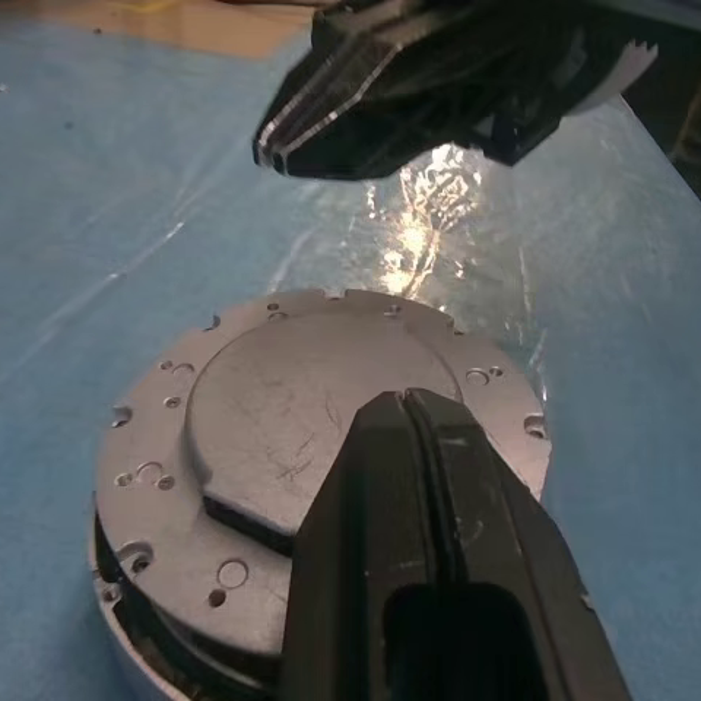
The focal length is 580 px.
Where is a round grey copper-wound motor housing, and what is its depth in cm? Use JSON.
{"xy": [222, 446], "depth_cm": 10.5}
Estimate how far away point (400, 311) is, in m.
0.144
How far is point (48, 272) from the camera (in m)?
0.221
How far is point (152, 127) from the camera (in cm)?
33.7
